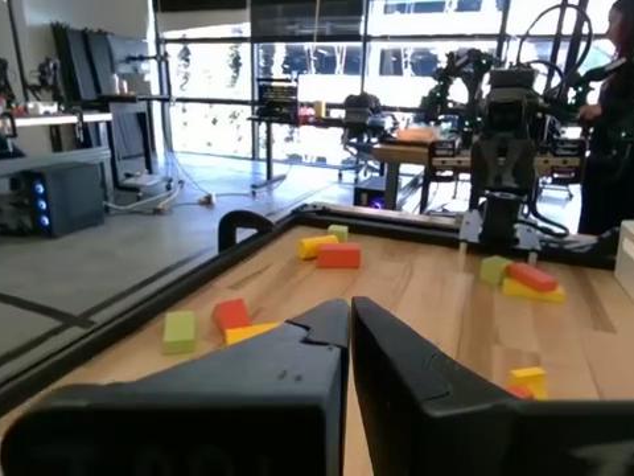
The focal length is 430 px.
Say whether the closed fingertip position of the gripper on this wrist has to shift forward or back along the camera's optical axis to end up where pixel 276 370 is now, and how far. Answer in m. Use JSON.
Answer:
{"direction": "back", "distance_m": 0.045}

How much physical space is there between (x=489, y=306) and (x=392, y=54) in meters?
4.211

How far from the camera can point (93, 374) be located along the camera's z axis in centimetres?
38.0

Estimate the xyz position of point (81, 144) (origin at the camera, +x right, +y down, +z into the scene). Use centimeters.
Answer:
(-195.7, -77.2, 350.0)

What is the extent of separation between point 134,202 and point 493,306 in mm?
3911

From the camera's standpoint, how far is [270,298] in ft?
1.771

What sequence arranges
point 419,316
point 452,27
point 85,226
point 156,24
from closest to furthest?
point 419,316 → point 85,226 → point 452,27 → point 156,24

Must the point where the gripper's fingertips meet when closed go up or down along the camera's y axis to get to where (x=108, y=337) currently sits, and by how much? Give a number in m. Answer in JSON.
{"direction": "down", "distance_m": 0.080}

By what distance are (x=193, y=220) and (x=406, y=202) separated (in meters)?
1.813

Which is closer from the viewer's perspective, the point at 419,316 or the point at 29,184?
the point at 419,316

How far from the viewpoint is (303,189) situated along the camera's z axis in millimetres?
4417

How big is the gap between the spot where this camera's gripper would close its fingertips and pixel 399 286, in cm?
48.7

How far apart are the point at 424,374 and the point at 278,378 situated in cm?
2.2

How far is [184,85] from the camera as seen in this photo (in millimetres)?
4679

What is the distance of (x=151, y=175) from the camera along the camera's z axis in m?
4.327

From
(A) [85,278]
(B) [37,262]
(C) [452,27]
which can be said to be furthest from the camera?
(C) [452,27]

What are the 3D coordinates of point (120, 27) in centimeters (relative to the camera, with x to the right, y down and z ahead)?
(-185.4, -198.9, 399.5)

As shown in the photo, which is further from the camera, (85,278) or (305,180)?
(305,180)

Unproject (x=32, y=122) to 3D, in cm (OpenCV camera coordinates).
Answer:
(-198.0, -80.3, 292.0)

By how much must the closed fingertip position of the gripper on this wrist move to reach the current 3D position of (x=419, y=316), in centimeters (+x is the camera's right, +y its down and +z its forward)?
(11.2, 7.2, 39.6)

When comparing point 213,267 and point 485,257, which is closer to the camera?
point 213,267

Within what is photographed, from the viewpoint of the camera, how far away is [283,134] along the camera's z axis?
4.813m

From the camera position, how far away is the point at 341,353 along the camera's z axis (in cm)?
7.4

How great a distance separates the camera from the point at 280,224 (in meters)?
0.784

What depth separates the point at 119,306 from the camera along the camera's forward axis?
7.378ft

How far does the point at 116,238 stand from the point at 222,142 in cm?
201.2

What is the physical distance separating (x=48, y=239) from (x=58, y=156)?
2.150 feet
